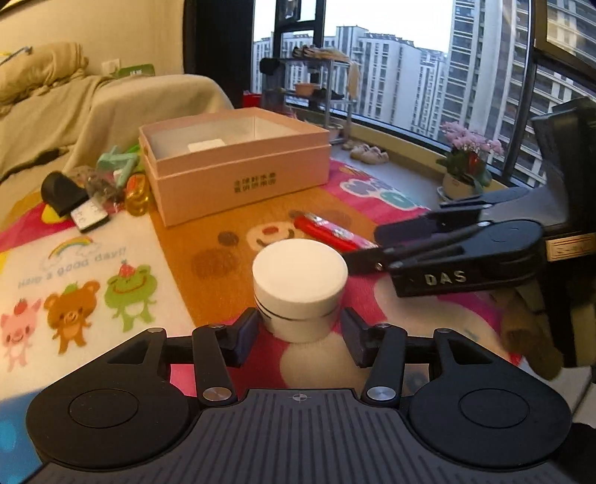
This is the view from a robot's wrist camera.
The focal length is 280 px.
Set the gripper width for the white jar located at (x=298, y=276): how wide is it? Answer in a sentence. From the image, the width of the white jar located at (x=298, y=276) is estimated at 1.8 inches.
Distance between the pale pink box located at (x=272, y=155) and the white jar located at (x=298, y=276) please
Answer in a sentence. Going straight from the pale pink box located at (x=272, y=155) to the white jar located at (x=298, y=276) covers 6.8 inches.
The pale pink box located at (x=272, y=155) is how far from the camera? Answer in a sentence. The image puts the pale pink box located at (x=272, y=155) at a depth of 10.9 inches.
